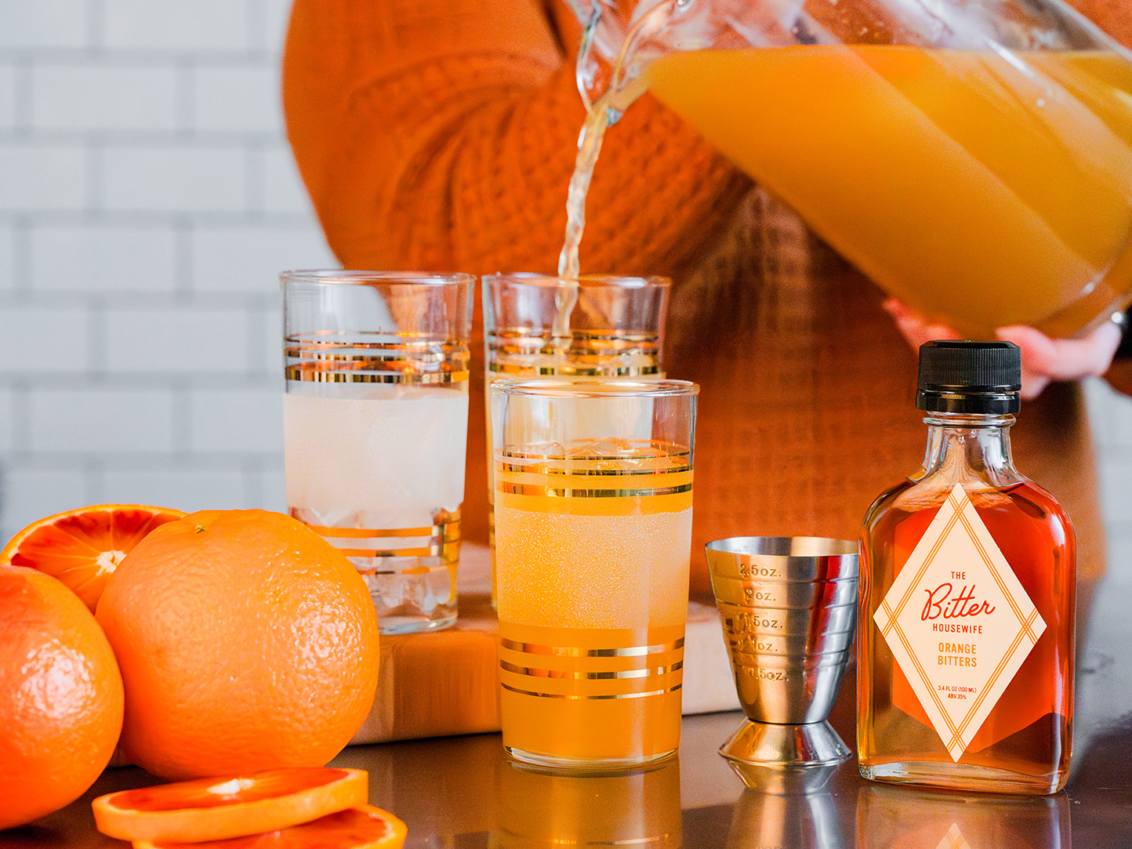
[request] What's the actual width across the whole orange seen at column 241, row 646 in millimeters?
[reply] 88 mm
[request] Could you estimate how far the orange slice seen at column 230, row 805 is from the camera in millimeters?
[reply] 585 mm
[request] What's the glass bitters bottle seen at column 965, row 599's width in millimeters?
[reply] 65 mm
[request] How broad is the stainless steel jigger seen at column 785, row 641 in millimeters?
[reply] 41 mm
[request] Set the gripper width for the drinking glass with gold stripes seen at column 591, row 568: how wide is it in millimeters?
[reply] 63 mm
